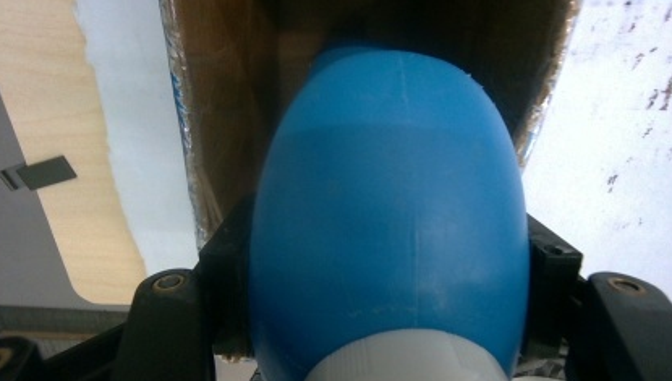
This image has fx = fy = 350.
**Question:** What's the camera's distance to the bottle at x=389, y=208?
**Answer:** 6.6 centimeters

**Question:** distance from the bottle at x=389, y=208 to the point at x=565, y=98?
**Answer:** 27.2 centimeters

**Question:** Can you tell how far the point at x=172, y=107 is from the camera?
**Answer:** 26.4 centimeters

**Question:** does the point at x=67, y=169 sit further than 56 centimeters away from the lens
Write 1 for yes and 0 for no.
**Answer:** 0

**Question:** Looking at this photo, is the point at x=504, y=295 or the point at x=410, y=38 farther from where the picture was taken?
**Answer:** the point at x=410, y=38

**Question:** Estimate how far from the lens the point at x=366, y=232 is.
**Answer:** 6.5 centimeters

